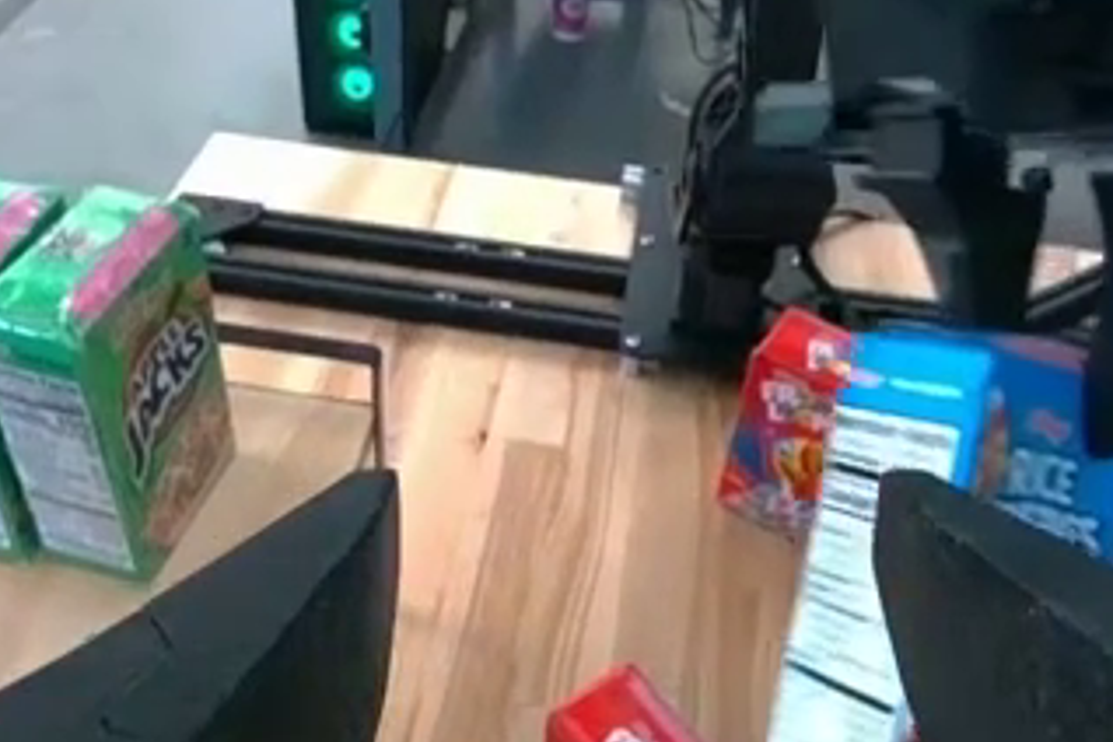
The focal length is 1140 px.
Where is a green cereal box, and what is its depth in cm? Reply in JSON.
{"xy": [96, 316], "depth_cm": 34.2}
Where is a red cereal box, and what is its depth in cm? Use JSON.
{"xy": [796, 372], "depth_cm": 56.4}
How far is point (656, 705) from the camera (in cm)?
41.3
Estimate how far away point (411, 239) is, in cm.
78.7
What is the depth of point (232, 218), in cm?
78.8
